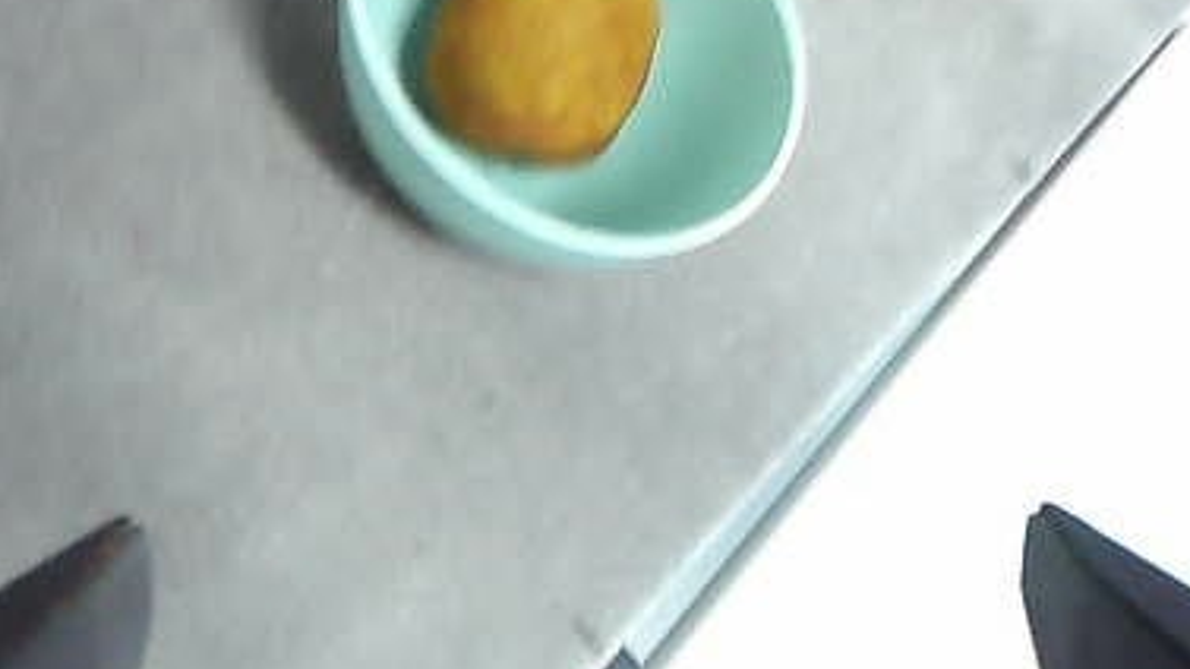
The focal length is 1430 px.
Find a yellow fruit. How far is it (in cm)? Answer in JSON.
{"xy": [544, 39], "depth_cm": 35.2}
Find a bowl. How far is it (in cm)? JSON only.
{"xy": [699, 156], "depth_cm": 37.5}
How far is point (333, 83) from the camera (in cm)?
37.1
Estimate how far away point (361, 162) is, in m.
0.365
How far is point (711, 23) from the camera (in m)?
0.388
